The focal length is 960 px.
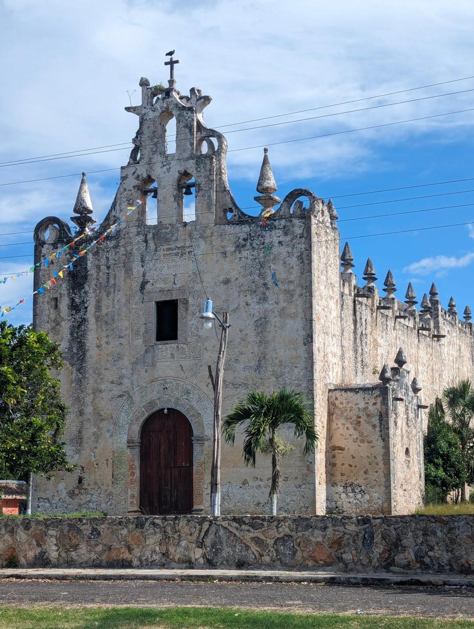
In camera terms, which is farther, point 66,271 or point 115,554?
point 66,271

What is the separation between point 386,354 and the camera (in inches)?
1244

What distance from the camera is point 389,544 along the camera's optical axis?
1524 cm

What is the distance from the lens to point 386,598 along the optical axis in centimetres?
1264

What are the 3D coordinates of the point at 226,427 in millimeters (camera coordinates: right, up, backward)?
(-258, -2706, -22981)

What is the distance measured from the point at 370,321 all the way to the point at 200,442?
8347 millimetres

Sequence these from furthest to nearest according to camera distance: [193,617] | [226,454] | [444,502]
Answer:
1. [444,502]
2. [226,454]
3. [193,617]

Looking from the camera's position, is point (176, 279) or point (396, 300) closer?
point (176, 279)

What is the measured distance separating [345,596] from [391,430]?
11.5m

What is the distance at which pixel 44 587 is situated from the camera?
1507 centimetres

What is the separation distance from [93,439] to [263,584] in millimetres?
11701

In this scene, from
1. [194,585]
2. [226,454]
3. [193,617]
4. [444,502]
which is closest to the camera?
[193,617]

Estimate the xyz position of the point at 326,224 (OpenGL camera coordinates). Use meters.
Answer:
(2.36, 2.37, -25.12)

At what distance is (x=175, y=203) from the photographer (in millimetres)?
25905

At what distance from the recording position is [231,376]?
24.3 meters

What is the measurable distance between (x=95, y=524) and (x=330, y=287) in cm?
1039

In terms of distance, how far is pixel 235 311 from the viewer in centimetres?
2445

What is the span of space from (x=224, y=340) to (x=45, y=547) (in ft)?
20.6

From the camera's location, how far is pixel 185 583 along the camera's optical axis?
15323 mm

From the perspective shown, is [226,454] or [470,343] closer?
[226,454]

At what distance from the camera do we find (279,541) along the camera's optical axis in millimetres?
16110

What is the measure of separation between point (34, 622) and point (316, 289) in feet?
47.3

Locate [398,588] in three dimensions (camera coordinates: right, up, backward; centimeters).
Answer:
(235, -399, -1389)
